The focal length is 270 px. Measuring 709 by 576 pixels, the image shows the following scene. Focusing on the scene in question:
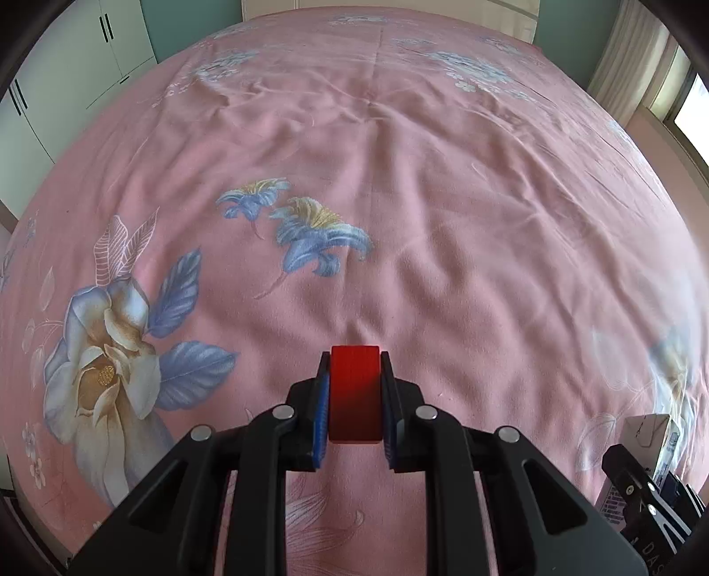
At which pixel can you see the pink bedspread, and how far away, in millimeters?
(399,177), 225 millimeters

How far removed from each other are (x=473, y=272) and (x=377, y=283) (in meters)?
0.073

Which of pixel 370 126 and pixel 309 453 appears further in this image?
pixel 370 126

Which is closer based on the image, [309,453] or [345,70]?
[309,453]

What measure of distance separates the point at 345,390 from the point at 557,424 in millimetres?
166

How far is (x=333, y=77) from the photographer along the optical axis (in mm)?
332

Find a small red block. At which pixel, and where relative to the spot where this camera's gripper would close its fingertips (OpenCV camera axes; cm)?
(355,395), offset (-0.1, 0.4, -3.2)

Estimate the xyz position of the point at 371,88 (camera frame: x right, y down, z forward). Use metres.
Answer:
(0.020, -0.300, 0.312)

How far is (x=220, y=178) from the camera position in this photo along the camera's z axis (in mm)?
220

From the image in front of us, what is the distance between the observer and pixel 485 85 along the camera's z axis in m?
0.356

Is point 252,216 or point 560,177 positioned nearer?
point 252,216

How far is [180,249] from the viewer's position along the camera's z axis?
188mm

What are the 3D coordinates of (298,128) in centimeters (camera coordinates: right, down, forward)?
(-6.6, -18.6, 25.9)

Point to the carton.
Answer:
(652, 437)

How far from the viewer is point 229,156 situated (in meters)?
0.235

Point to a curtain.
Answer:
[629, 58]

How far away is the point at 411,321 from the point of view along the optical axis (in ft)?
0.564

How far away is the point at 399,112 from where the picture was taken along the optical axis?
0.925 ft

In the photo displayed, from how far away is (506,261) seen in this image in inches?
7.62

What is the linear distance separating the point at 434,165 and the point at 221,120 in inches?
10.69

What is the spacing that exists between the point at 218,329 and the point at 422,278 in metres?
0.144
